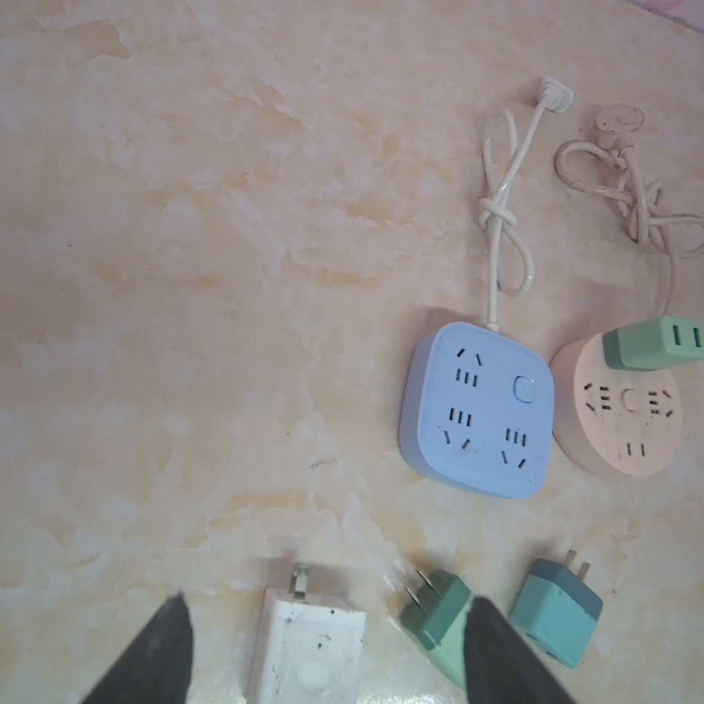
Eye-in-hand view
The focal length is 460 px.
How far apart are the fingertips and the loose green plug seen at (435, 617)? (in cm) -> 20.3 centimetres
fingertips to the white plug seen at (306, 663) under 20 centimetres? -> Yes
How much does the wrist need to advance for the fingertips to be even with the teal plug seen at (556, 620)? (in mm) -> 126 millimetres
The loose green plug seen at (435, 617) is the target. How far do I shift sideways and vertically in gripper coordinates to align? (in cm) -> Right by 6.7 centimetres, down by 15.4 centimetres
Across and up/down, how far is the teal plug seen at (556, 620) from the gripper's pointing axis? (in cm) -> Right by 14.8 centimetres, down by 17.6 centimetres
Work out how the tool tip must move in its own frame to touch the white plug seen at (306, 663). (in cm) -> Left by 0.7 centimetres, down by 14.7 centimetres, forward by 8.5 centimetres
